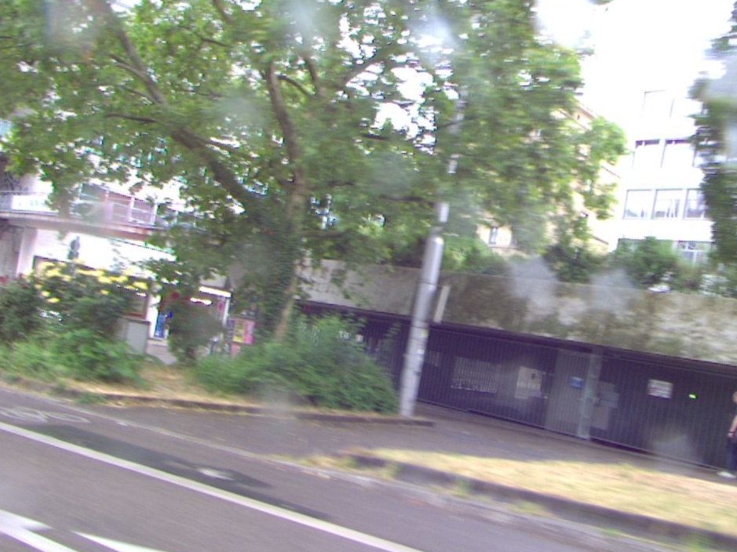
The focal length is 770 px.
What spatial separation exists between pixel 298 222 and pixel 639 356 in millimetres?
9930

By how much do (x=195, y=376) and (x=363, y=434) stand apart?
5092 mm

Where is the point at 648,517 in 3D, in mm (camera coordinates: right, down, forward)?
(2771, 2296, 7205)

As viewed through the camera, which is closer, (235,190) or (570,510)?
(570,510)

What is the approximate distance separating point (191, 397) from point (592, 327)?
10.5 m

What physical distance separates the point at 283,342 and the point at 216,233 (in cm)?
620

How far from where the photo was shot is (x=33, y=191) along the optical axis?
44945 mm

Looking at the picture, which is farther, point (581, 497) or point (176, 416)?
point (176, 416)

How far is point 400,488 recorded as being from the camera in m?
8.30

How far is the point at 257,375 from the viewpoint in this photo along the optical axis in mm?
16111

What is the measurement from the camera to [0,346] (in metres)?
17.7

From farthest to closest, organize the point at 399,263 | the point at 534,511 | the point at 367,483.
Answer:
1. the point at 399,263
2. the point at 367,483
3. the point at 534,511

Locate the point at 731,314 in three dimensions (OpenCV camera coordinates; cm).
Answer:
(856, 81, 1742)

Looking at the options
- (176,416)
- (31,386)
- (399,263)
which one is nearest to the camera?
(176,416)

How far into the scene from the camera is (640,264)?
1956 cm

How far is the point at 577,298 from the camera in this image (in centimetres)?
2063

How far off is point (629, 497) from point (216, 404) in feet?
27.3

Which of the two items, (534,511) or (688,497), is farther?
(688,497)

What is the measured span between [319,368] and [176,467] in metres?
8.36

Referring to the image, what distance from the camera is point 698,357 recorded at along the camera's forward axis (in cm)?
1761

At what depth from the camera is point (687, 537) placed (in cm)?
689

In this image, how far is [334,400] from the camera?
16587 millimetres

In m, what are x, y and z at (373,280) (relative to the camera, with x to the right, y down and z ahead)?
(0.24, 0.16, 26.65)
